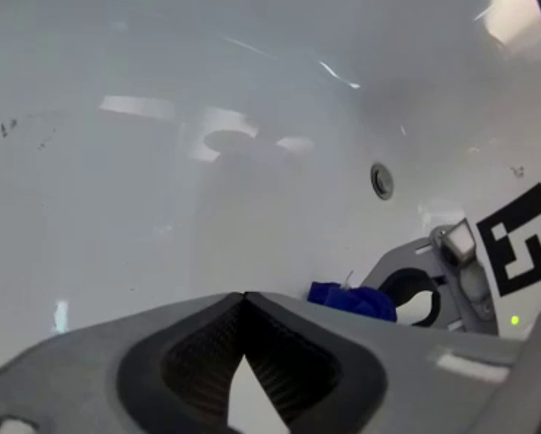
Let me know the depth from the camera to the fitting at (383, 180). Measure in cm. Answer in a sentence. From where the picture was taken, the fitting at (383, 180) is about 39.0 cm away.
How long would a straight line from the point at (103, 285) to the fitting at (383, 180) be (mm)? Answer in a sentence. Going straight from the point at (103, 285) to the fitting at (383, 180) covers 443 mm.
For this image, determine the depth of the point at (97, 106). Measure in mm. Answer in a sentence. The z-distance from the camera to the point at (97, 106) is 161 mm.
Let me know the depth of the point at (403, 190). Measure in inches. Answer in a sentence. Measured from the camera, the point at (403, 190) is 16.3 in away.
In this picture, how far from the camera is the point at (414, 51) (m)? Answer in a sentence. The estimated depth of the point at (414, 51) from the camera is 0.284 m.
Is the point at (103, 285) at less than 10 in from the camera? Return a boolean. True
